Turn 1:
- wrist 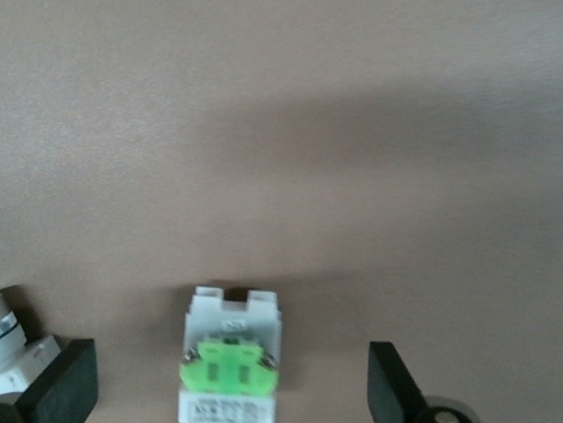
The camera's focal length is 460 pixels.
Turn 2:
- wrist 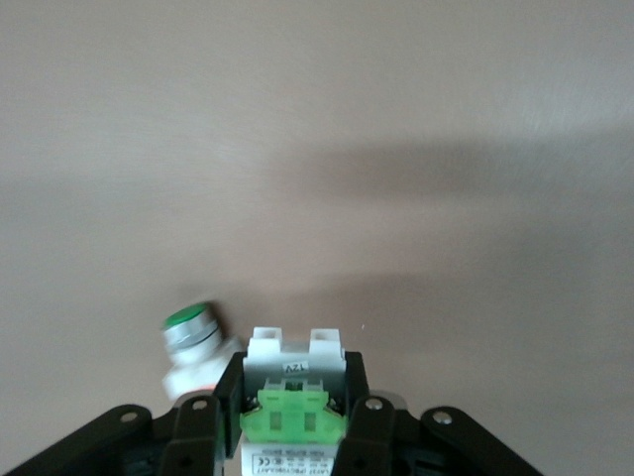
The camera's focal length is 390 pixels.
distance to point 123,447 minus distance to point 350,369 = -43 mm
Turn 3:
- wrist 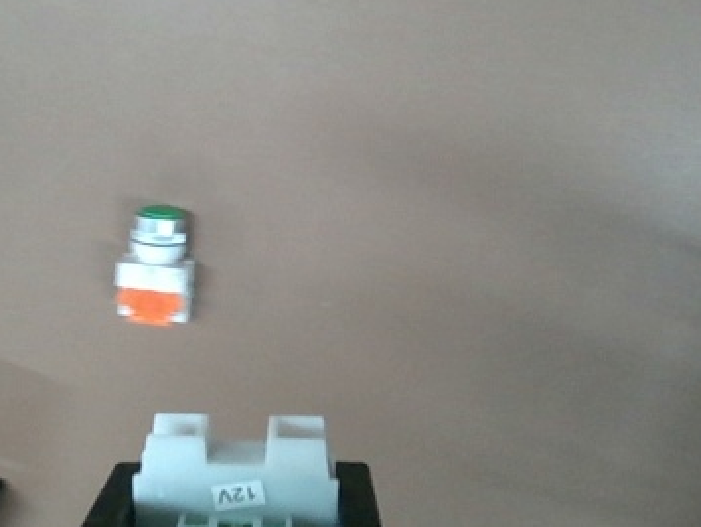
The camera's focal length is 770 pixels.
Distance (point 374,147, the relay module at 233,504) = 305 mm
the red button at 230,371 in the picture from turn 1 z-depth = 178 mm
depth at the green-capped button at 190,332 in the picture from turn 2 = 219 mm
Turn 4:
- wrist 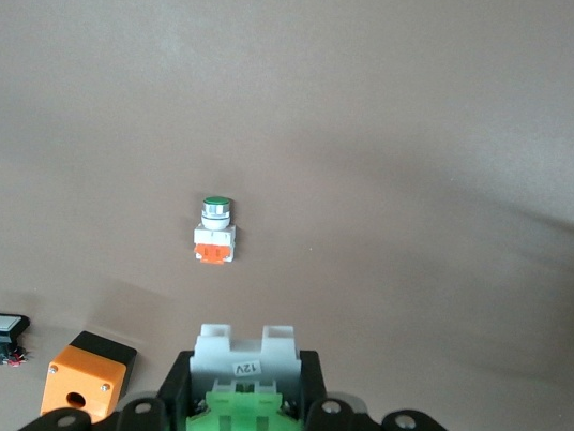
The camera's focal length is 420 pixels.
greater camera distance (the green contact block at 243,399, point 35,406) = Point 35,406
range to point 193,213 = 430 mm
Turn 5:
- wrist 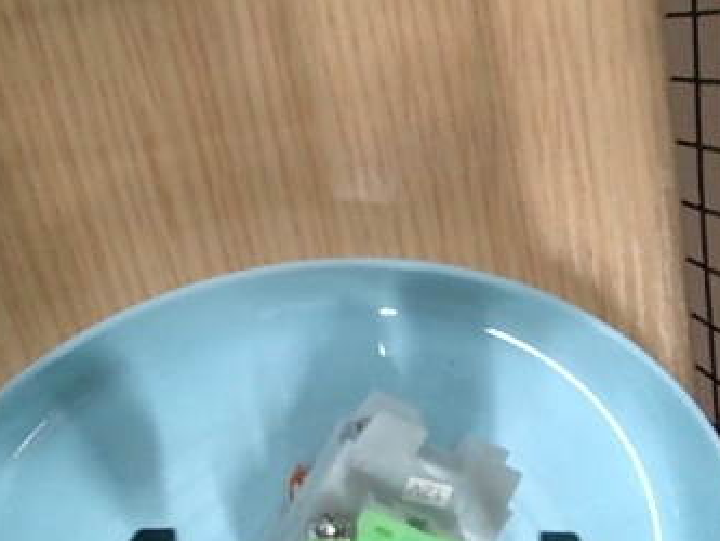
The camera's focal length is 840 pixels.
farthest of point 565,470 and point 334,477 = Point 565,470
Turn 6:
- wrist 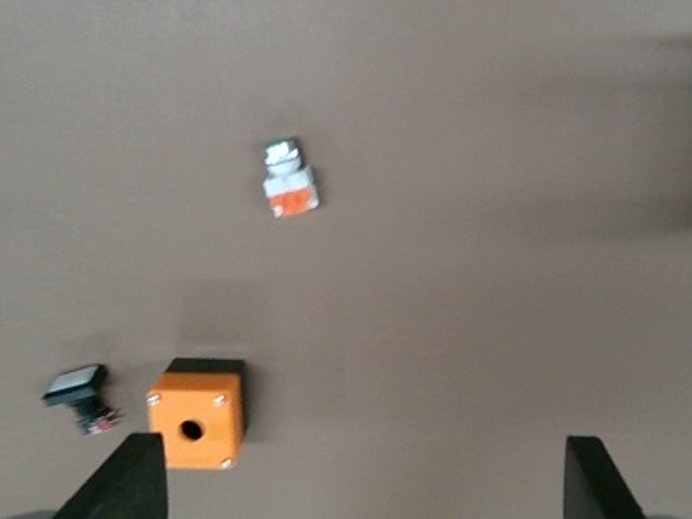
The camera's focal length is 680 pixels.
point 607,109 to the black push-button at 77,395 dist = 543 mm
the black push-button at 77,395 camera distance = 655 mm
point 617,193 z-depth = 580 mm
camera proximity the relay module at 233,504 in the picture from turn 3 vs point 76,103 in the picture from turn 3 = The relay module at 233,504 in the picture from turn 3
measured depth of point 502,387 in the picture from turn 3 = 463 mm
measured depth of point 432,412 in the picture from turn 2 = 112 mm
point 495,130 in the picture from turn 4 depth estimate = 393 mm
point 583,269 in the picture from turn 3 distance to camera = 443 mm
